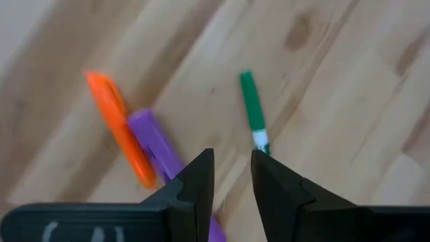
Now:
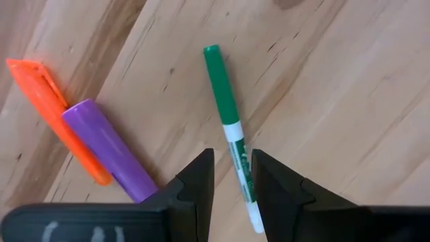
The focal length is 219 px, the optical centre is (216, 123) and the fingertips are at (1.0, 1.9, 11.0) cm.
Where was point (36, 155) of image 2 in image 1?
[87, 160]
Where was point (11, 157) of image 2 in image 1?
[61, 163]
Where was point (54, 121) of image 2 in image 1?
[116, 126]
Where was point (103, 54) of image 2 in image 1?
[160, 74]
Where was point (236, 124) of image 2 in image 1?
[263, 131]
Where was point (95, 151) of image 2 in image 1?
[147, 155]
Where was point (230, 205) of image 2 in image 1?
[253, 210]
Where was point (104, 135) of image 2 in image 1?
[159, 140]
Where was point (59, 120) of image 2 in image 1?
[120, 126]
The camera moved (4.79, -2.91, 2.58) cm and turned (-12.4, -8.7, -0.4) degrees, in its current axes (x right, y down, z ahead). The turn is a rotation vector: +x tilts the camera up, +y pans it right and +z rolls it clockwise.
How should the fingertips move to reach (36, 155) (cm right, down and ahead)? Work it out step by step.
Same point in image 1: (87, 160)
Lens distortion: small
Corrected for the turn = (87, 160) rotated by (12.4, 8.7, 0.4) degrees = (130, 111)
Shift in x = 130 - 36 = 94 px
Pixels from centre = 130 - 216 = -86 px
Depth = (focal length · move right - pixels from centre · move ahead) / shift = (219 · 4.79 - (-86) · 2.58) / 94 = (1049.01 - (-221.88)) / 94 = 1270.89 / 94 = 13.5 cm
Right of the camera ≈ -11.3 cm
Down from the camera ≈ 2.0 cm
Offset = (right, down, depth) - fingertips = (-11.3, 2.0, 13.5) - (1.0, 1.9, 11.0) = (-12.3, 0.1, 2.5) cm
If I closed now, would that point be between the fingertips? no
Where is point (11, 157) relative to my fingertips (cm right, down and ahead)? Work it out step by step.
Same point in image 1: (61, 163)
Lens distortion: small
Corrected for the turn = (61, 163) rotated by (12.4, 8.7, 0.4) degrees = (108, 113)
Shift in x = 108 - 11 = 97 px
Pixels from centre = 108 - 216 = -108 px
Depth = (focal length · move right - pixels from centre · move ahead) / shift = (219 · 4.79 - (-108) · 2.58) / 97 = (1049.01 - (-278.64)) / 97 = 1327.65 / 97 = 13.7 cm
Right of the camera ≈ -13.0 cm
Down from the camera ≈ 2.2 cm
Offset = (right, down, depth) - fingertips = (-13.0, 2.2, 13.7) - (1.0, 1.9, 11.0) = (-14.0, 0.3, 2.7) cm
If I closed now, would that point be between the fingertips? no
